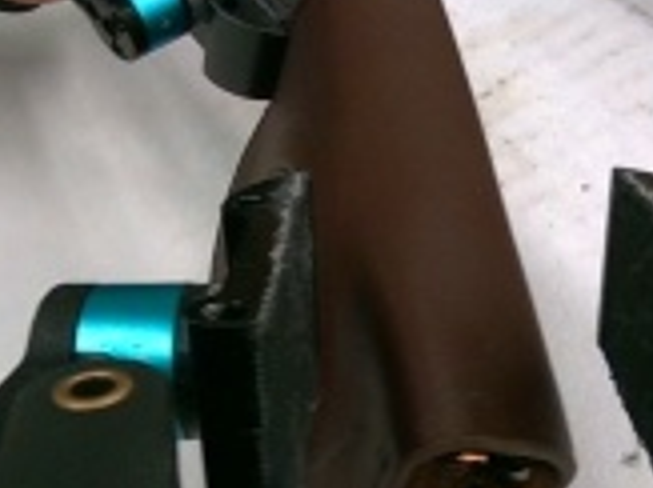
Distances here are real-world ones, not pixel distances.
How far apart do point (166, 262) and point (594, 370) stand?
11.1 centimetres

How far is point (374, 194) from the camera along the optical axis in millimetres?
131

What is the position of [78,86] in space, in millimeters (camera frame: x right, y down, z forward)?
(-78, -50, 285)

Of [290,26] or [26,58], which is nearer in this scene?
[290,26]

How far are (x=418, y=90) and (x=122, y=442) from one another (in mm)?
99

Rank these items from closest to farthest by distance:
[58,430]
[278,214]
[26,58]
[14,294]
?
[58,430] < [278,214] < [14,294] < [26,58]

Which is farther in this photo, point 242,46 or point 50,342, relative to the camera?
point 242,46

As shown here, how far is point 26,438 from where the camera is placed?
0.221 feet

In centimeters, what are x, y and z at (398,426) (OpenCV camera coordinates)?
(0.8, 2.0, 9.6)

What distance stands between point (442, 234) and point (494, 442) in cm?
3.6

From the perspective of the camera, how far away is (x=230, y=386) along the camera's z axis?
0.257 ft

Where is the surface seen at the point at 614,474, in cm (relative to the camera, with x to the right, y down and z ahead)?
(5.9, 4.7, 17.0)

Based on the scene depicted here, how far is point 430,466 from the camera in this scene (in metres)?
0.094

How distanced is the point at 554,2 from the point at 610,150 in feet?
0.231

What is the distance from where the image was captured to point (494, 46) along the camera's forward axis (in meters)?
0.268

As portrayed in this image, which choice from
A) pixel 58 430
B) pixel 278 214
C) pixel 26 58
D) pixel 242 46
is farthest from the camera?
pixel 26 58

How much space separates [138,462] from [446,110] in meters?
0.098

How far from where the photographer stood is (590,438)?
176 mm

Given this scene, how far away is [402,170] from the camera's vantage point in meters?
0.135

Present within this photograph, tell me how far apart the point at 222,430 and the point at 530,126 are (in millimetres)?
182

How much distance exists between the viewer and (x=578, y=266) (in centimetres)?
20.7

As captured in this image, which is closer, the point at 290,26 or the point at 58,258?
the point at 290,26

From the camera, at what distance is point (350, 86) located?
152 millimetres
